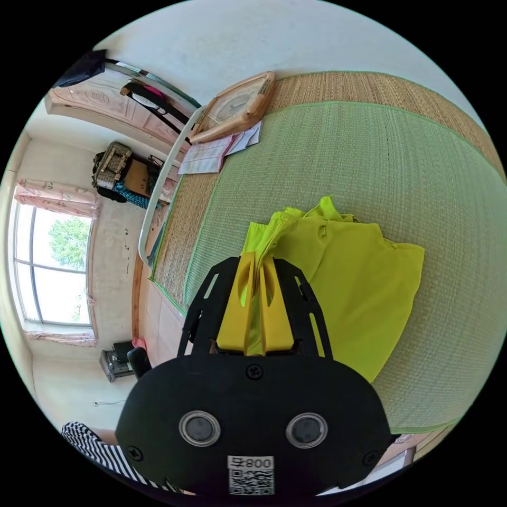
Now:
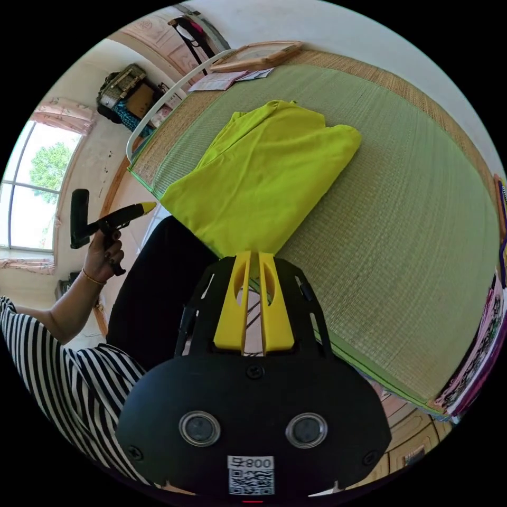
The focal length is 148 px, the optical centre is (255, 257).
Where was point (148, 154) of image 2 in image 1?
[165, 260]
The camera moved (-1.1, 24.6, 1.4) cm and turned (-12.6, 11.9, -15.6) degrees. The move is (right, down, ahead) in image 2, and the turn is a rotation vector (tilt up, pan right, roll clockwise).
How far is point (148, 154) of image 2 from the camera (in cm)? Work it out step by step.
In image 1: (165, 260)
Lens distortion: too large to triangulate
Depth by eye ~ 49.2 cm
